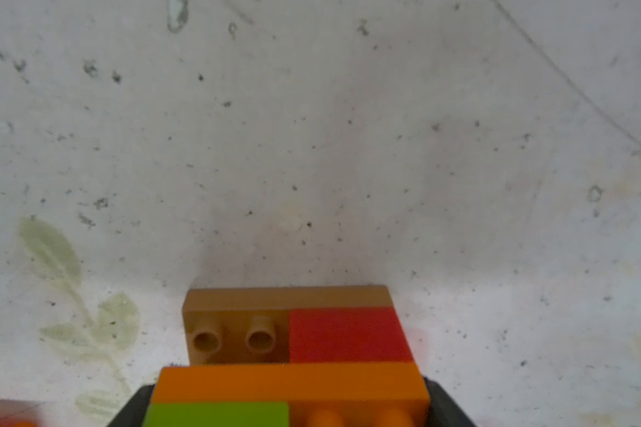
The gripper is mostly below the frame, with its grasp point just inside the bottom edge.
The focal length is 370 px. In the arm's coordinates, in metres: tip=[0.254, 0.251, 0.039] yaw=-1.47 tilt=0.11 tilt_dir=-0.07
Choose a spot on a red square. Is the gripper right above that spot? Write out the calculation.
Red square: at (331, 335)
Where the gripper would land: (286, 404)
Offset right in the picture ≈ 0.012 m
Offset up in the picture ≈ 0.010 m
Picture right, in the arm's axes = (cos(yaw), sin(yaw)) = (cos(-1.47), sin(-1.47)) = (0.101, -0.995)
Picture up, in the arm's axes = (-sin(yaw), cos(yaw)) = (0.995, 0.101)
Move = offset right × picture right + offset up × picture up = 0.012 × (0.101, -0.995) + 0.010 × (0.995, 0.101) = (0.011, -0.011) m
Target = tip + move = (0.254, 0.251) + (0.011, -0.011) = (0.265, 0.240) m
Distance to move = √(0.011² + (-0.011)²) = 0.016 m
Lined up (within 0.02 m)? 0.016 < 0.02, so yes
